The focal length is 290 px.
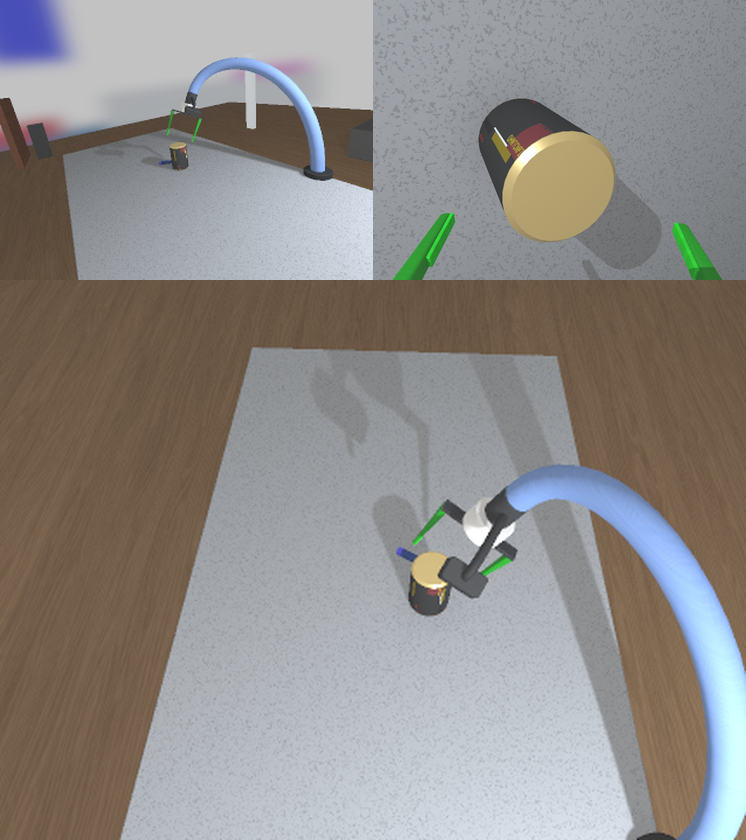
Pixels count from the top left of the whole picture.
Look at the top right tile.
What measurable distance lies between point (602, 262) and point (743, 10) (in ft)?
1.100

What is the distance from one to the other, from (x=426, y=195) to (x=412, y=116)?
0.234 feet

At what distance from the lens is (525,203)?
0.164 metres

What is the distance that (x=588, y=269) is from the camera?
0.358 m

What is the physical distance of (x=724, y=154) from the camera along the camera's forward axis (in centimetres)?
38.8

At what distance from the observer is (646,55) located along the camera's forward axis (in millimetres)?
293

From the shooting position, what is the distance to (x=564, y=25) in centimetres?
25.2

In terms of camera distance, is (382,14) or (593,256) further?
(593,256)

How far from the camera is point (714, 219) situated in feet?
1.393

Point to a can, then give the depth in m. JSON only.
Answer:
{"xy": [545, 170], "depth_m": 0.162}

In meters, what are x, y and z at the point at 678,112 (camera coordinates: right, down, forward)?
(0.136, -0.031, 0.333)

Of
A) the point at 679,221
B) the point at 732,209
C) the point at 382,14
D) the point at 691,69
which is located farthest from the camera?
the point at 732,209

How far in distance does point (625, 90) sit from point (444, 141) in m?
0.179

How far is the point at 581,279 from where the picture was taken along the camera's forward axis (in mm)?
359

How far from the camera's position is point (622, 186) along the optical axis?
0.336 meters

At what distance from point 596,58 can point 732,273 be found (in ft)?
1.497

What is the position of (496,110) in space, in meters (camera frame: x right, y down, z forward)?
(-0.052, -0.025, 0.239)

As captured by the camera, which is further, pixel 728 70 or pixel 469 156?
pixel 728 70
